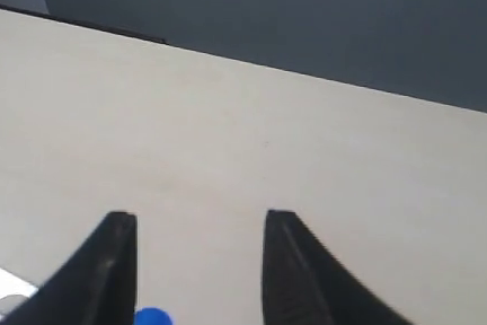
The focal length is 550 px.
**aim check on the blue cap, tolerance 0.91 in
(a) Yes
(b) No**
(b)

